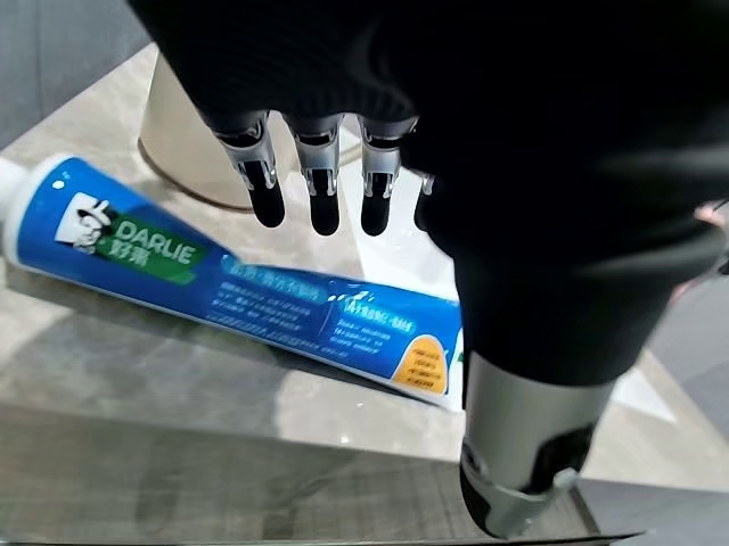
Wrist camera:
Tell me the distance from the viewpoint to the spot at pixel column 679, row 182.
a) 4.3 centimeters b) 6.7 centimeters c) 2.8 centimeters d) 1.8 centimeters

a

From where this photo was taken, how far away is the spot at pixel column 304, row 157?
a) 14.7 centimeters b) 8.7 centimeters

a

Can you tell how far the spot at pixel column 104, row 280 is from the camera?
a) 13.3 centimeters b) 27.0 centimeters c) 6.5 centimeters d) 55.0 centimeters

a

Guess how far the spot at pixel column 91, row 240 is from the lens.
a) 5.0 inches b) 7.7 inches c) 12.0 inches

a

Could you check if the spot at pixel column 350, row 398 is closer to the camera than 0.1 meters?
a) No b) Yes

a

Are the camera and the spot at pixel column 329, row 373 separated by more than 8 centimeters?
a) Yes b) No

a

